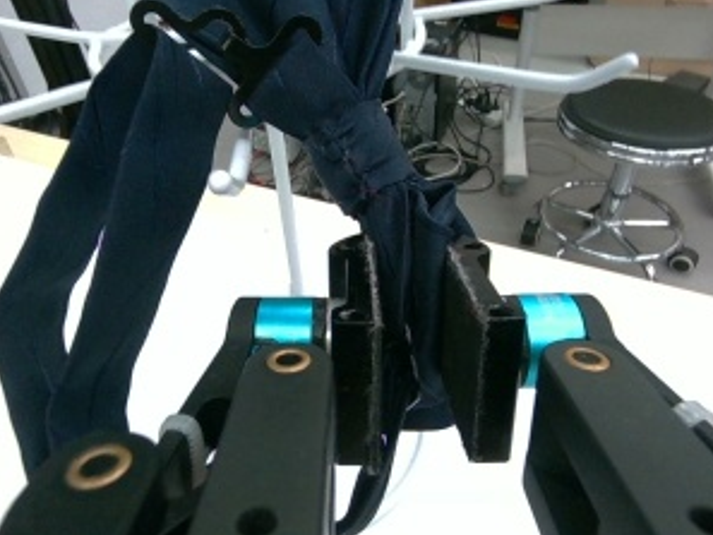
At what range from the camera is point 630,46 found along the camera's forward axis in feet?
5.034

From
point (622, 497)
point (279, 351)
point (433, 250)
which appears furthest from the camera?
point (433, 250)

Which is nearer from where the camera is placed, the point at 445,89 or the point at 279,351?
the point at 279,351

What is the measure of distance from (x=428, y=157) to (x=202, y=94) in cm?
175.0

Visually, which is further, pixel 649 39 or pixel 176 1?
pixel 649 39

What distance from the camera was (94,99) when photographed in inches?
3.60

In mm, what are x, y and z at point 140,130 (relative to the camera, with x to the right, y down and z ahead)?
(-37, -23, 87)

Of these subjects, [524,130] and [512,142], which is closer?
[512,142]

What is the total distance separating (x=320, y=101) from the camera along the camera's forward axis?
92 mm

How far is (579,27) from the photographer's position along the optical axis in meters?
1.529

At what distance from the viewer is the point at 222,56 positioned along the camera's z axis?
8.9 centimetres

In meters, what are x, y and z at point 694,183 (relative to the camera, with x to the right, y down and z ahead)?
(1.001, -0.249, 1.541)

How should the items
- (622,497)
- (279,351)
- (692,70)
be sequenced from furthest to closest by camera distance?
1. (692,70)
2. (279,351)
3. (622,497)

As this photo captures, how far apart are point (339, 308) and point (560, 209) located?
4.589 feet

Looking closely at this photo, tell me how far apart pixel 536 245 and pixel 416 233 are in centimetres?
135.7

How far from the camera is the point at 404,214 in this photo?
0.091m

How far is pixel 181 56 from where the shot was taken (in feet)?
0.288

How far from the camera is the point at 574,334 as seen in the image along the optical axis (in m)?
0.081

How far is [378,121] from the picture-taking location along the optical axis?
93mm

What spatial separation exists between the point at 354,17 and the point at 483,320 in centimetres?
6.0

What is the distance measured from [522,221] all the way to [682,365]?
1209mm

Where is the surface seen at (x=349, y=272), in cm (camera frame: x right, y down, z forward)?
(-0.1, 0.1, 8.9)

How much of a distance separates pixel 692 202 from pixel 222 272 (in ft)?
4.983
